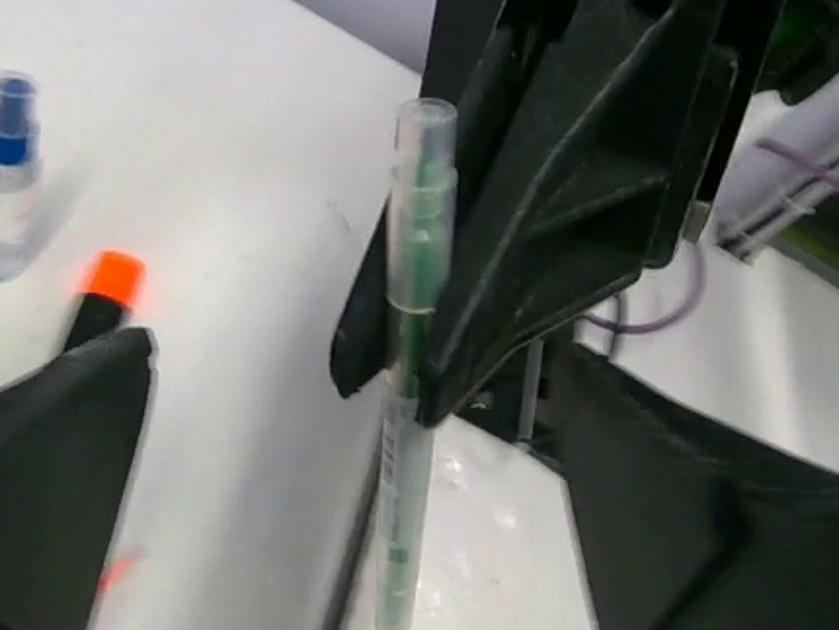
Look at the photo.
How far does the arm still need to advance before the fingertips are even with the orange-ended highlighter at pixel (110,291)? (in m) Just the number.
0.173
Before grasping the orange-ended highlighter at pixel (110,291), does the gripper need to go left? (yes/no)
yes
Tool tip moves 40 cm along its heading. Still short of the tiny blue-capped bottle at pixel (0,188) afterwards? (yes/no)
no
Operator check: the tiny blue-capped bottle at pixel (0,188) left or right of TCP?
left
